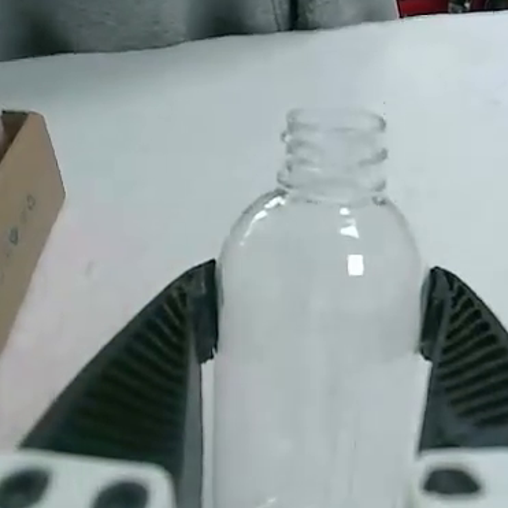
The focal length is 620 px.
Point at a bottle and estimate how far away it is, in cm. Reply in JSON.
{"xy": [319, 267], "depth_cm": 12.2}
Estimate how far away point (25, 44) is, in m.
0.44
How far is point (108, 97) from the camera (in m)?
0.40
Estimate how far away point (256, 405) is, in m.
0.13
